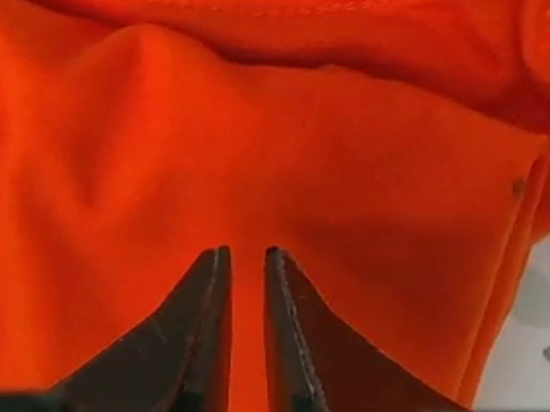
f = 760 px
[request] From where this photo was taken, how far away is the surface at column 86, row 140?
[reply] 0.165 m
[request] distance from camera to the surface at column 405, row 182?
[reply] 0.152 m
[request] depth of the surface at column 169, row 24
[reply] 0.177 m
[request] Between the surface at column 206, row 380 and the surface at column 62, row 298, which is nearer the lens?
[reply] the surface at column 206, row 380
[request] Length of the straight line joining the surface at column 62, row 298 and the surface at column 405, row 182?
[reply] 0.084 m
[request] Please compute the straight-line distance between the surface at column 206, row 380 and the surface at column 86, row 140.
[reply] 0.092 m
